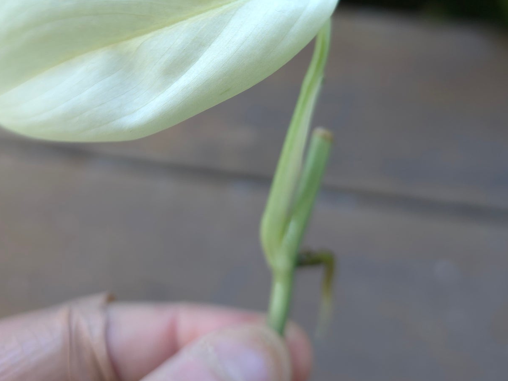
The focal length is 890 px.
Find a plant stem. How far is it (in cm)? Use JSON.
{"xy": [295, 187], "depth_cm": 20.3}
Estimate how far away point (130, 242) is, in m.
0.29
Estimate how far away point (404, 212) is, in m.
0.29
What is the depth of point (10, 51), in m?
0.18
